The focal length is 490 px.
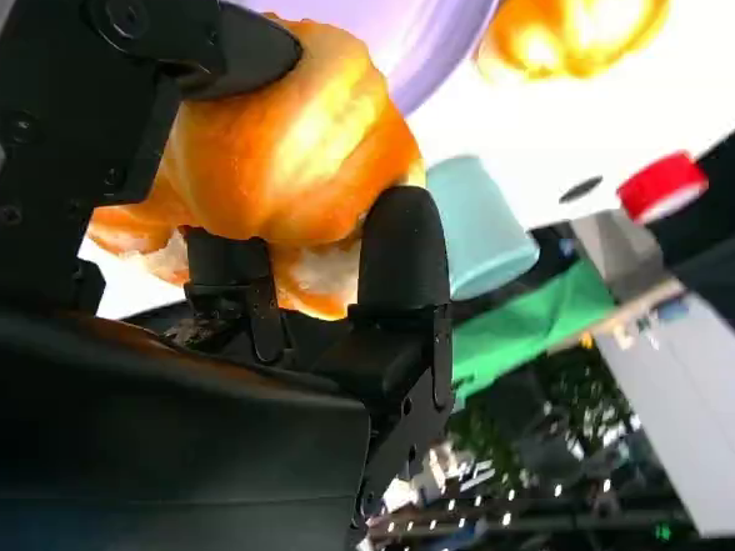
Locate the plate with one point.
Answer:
[404,29]

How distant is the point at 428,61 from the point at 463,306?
2.387 ft

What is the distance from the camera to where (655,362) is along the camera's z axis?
7.099ft

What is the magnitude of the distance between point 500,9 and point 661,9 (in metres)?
0.075

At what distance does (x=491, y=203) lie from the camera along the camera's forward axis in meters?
0.364

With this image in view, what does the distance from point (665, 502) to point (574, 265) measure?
305.4 cm

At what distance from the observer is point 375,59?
24.2cm

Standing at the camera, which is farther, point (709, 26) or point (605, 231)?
point (605, 231)

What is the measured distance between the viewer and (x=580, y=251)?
3.509 feet

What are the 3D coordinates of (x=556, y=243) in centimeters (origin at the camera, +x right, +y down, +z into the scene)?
(40.8, -7.0, 104.6)

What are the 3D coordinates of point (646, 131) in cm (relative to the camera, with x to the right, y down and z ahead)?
(27.9, -14.4, 48.1)

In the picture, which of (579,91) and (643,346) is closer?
(579,91)

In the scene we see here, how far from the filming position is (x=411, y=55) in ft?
0.790

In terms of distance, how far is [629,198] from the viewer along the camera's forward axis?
1.975ft

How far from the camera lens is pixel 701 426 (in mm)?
2065

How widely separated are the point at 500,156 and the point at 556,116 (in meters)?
0.053

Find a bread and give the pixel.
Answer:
(278, 155)

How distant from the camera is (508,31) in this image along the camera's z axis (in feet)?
0.786

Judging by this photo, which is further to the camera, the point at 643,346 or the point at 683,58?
the point at 643,346
